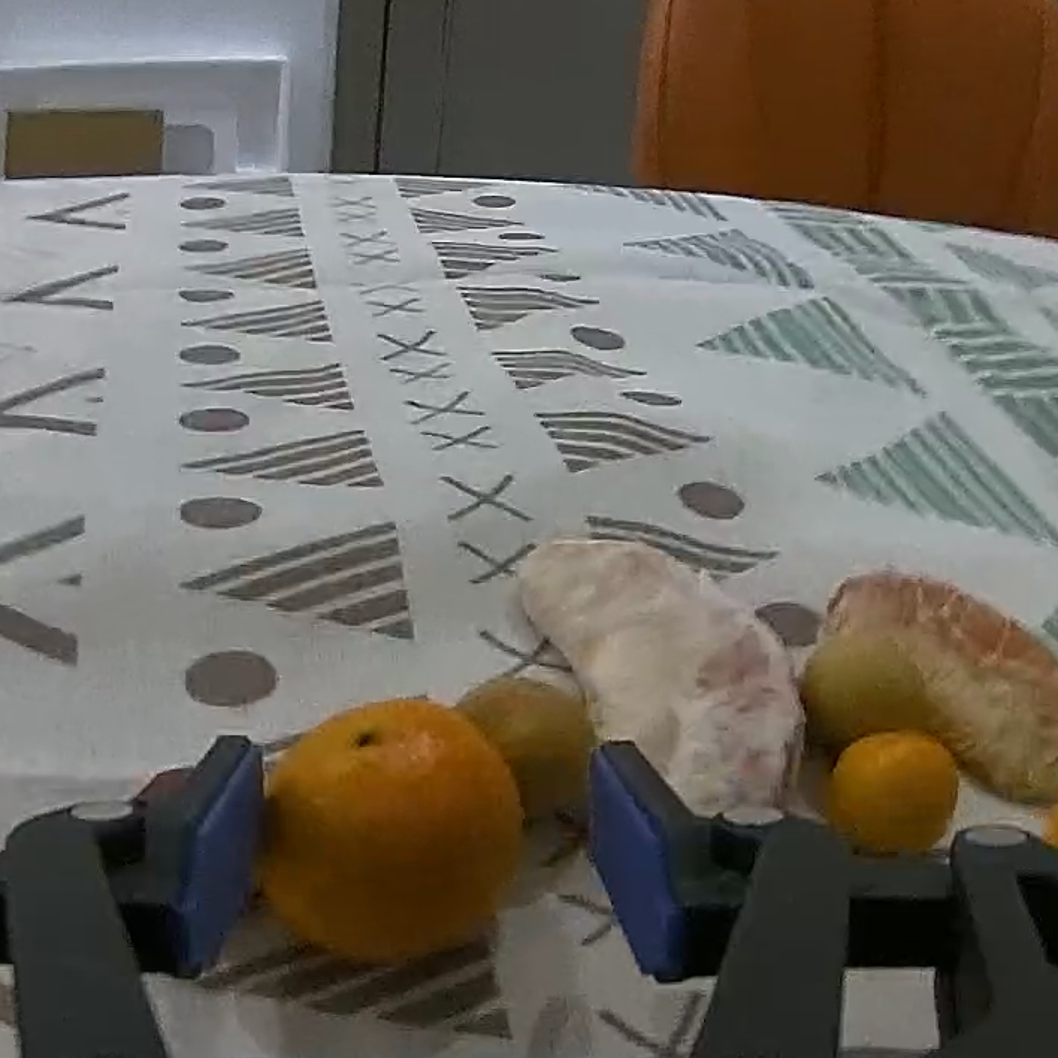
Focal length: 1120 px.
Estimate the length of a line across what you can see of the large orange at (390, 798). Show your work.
True size: about 4.0 cm
Edge pixels: (390, 701), (390, 963)
Size in pixels = 963 - 701 = 262 px
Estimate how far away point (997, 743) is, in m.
0.21
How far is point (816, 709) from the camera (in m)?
0.21
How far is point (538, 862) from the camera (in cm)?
18.7
